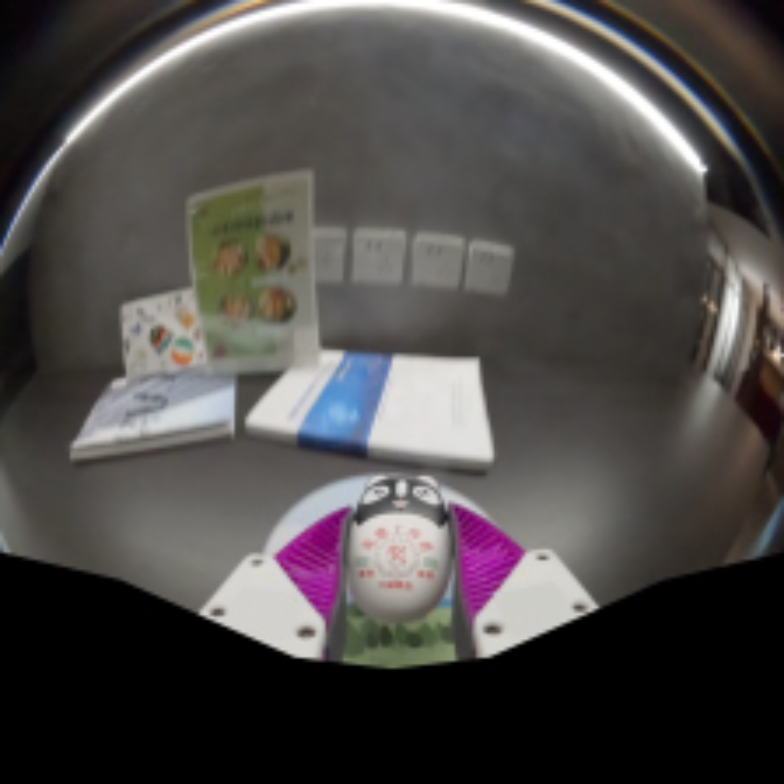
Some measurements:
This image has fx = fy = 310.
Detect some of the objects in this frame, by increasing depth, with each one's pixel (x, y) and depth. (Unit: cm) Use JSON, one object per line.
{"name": "white and blue book", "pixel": [134, 414], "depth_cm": 33.7}
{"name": "white and blue book", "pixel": [425, 411], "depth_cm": 39.5}
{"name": "white patterned card", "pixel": [162, 330], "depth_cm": 45.2}
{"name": "white wall socket", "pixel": [330, 243], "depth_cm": 46.7}
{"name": "white wall socket", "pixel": [379, 253], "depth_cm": 48.5}
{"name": "white wall socket", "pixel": [439, 260], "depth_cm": 50.2}
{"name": "white wall socket", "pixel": [488, 271], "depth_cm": 51.8}

